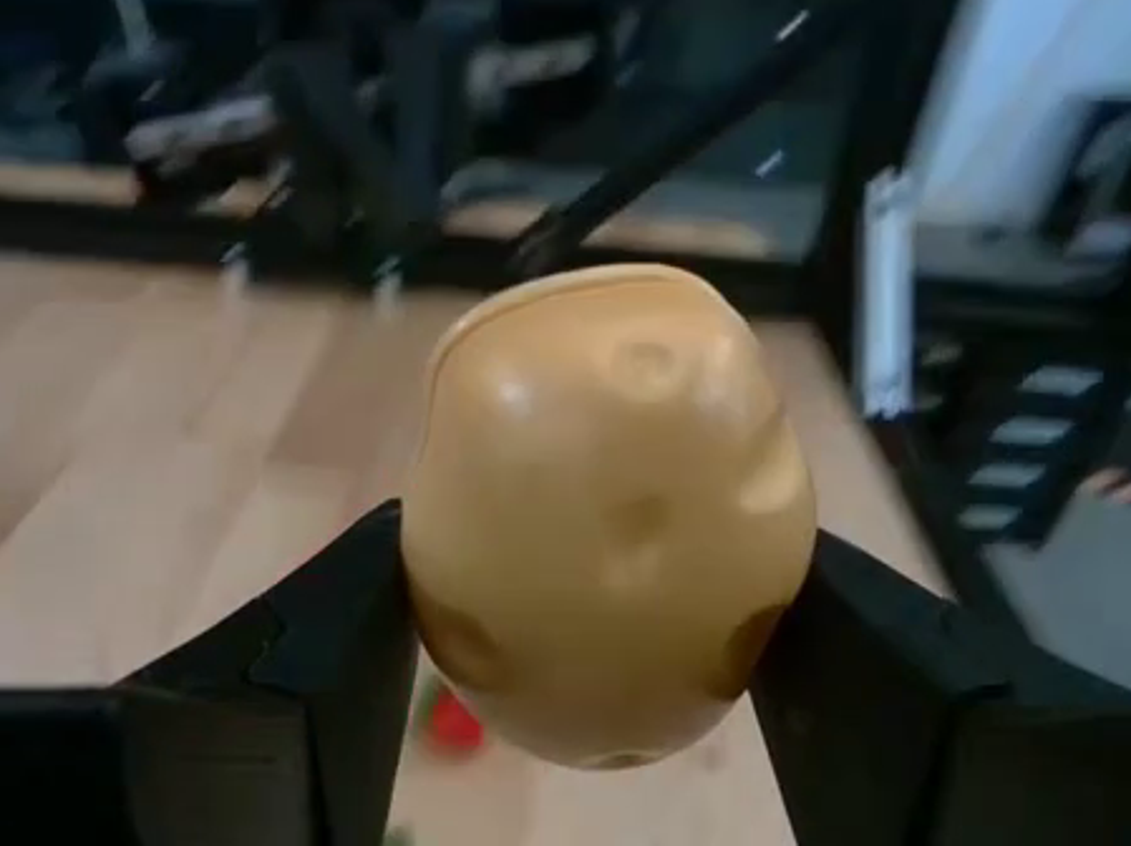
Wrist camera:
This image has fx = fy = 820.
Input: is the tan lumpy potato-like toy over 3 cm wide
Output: yes
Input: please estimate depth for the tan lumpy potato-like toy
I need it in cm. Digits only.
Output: 7.6
